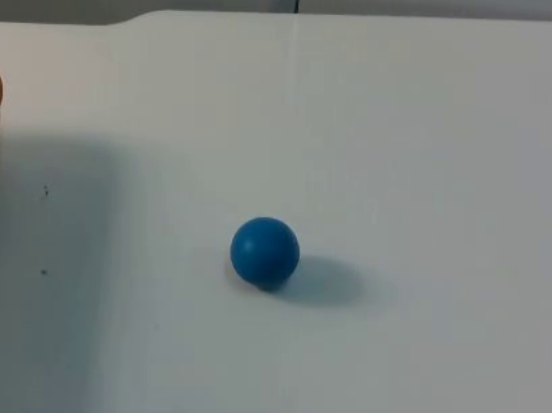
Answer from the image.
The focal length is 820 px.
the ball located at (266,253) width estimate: 4.2 cm.
